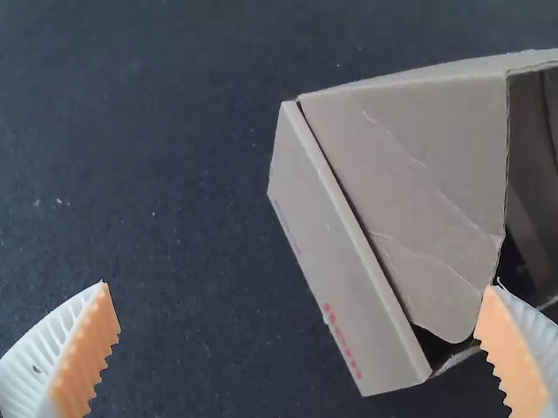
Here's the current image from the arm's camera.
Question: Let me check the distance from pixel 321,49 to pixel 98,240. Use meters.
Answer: Around 0.212 m

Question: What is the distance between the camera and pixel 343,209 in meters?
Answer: Around 0.195 m

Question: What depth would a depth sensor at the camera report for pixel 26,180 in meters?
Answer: Around 0.271 m

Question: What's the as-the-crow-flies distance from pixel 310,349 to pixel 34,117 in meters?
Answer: Around 0.247 m

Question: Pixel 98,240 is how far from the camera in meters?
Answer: Around 0.264 m

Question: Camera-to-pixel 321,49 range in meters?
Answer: Around 0.345 m

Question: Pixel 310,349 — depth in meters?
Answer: Around 0.257 m

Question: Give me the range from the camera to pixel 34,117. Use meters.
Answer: Around 0.289 m

